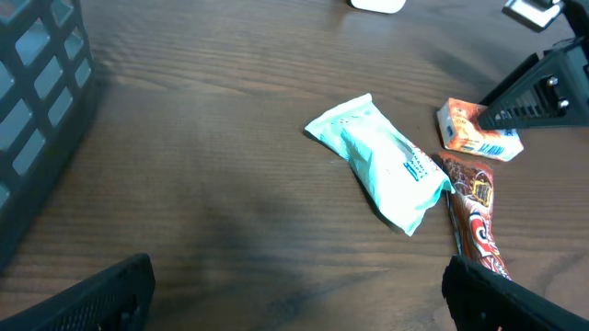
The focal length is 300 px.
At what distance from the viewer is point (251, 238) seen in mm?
210

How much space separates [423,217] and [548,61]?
0.158m

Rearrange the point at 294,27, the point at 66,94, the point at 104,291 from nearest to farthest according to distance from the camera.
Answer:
the point at 104,291 → the point at 66,94 → the point at 294,27

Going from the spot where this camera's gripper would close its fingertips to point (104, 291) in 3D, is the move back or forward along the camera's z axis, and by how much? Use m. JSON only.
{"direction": "back", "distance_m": 0.020}

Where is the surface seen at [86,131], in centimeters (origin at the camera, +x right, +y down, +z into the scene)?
(-16.6, -2.7, 23.3)

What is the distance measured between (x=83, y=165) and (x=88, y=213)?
0.136 ft

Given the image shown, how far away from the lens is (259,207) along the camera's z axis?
0.741ft

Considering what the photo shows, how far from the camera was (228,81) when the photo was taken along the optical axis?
0.299 meters

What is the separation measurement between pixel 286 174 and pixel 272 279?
8.5cm

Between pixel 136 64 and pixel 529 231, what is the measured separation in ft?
1.301

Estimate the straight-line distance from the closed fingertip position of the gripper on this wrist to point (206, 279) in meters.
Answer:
0.116

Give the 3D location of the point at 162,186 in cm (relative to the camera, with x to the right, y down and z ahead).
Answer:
(-9.9, 1.5, 22.0)

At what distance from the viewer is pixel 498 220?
26.5cm

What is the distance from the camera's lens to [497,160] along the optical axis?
1.028 feet

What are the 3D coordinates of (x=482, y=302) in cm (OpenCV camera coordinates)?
(4.6, 3.3, 7.3)

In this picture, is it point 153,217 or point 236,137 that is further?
point 236,137

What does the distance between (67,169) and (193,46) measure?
0.585 feet

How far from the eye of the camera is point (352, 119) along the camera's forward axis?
0.260 metres

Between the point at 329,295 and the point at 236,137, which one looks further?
the point at 236,137

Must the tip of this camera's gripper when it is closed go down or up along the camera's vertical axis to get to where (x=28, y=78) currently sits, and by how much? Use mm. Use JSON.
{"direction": "up", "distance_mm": 77}

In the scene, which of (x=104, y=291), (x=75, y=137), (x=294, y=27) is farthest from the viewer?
(x=294, y=27)

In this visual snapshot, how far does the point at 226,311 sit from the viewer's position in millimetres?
181

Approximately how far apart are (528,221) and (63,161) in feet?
1.271

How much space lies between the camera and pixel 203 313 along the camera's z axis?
0.178m

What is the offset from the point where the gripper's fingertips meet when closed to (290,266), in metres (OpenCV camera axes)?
(-0.003, 0.035, 0.110)

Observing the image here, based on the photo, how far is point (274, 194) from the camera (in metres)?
0.235
